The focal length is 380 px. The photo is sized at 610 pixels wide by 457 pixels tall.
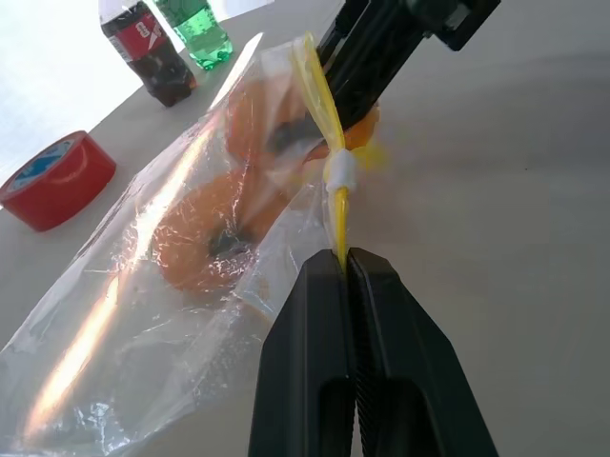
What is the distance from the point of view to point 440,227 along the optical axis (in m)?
0.159

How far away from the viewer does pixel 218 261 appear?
0.162m

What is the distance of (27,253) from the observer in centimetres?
36.5

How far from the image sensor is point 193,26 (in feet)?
1.557

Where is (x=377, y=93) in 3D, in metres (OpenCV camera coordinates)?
(0.032, -0.058, 0.161)

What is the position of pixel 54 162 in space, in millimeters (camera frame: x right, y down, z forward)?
(-244, -67, 370)

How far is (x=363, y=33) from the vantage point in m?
0.144

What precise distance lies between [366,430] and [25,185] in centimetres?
42.4

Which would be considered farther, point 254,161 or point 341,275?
point 254,161

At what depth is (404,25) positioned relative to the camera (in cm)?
13.7

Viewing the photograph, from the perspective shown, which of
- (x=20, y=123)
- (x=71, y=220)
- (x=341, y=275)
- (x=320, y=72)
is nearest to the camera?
(x=341, y=275)

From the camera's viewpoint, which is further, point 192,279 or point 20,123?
point 20,123

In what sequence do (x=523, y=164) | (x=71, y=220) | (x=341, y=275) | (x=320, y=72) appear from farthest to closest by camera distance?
1. (x=71, y=220)
2. (x=523, y=164)
3. (x=320, y=72)
4. (x=341, y=275)

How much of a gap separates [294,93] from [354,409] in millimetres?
117

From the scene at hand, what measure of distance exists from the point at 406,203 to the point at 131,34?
0.397m

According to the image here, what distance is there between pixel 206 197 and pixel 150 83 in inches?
14.35

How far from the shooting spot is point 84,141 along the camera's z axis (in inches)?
15.38

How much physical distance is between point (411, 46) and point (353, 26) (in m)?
0.031

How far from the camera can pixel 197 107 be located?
44.0 centimetres

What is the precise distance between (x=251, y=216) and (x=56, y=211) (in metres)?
0.314

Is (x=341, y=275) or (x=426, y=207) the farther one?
(x=426, y=207)

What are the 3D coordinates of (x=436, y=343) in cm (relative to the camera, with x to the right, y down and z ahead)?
(2.3, 2.0, 6.6)

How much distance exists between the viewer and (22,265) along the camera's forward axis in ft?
1.154
